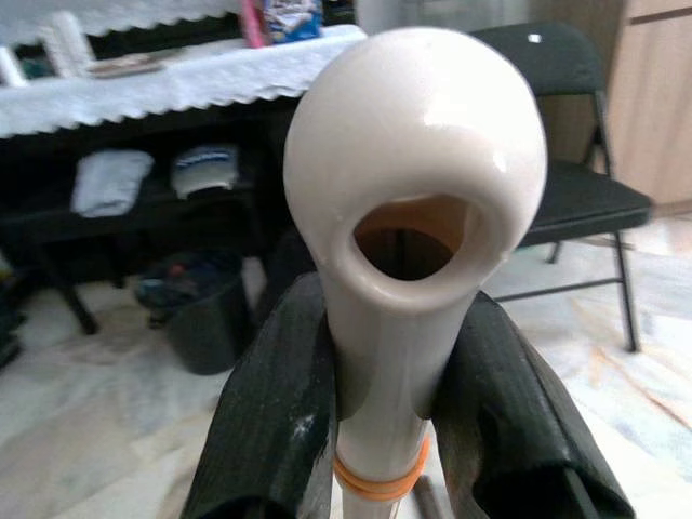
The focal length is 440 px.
Tell me the distance between the point at 411,216 and the spot at pixel 133,447.
About 116.2 centimetres
how about the point at 411,216, is it farther than 10 centimetres from the camera
Return a boolean.
False
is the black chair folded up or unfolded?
unfolded
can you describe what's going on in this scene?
a black gripper is holding a shiny cream-coloured object with a rounded end and a hole in it. behind it there's a black chair, a dark bin and a dark table with a white lacy cover, all on a pale marble-look floor.
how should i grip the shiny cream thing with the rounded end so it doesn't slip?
firmly around the narrower neck, from both sides
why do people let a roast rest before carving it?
resting helps the meat hold on to its juices when you cut it.
